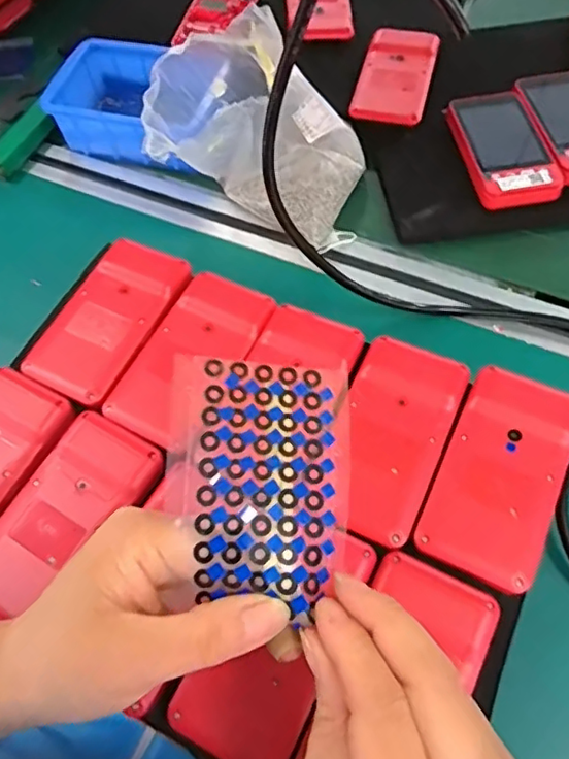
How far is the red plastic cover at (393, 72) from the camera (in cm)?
53.9
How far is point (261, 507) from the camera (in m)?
0.227
